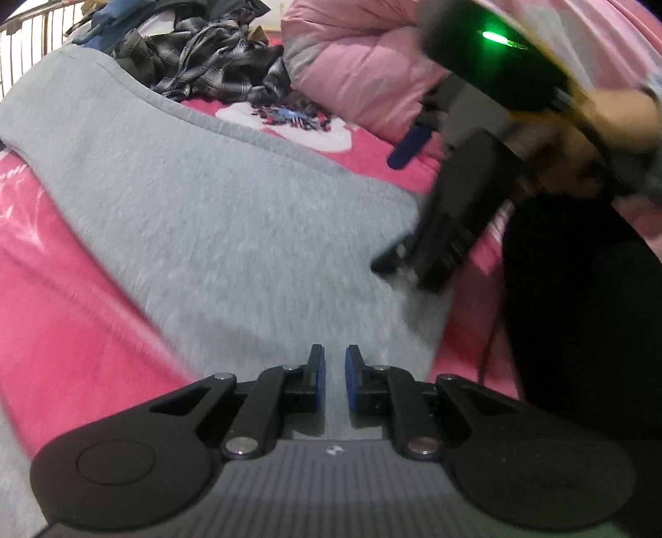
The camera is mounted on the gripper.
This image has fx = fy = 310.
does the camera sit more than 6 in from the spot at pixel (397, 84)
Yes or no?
yes
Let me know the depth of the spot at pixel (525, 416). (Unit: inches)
2.4 in
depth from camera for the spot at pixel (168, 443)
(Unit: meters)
0.054 m
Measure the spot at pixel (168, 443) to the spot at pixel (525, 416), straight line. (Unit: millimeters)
85 mm
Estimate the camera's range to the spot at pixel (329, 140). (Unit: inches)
13.1 in
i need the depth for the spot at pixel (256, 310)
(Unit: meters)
0.155 m
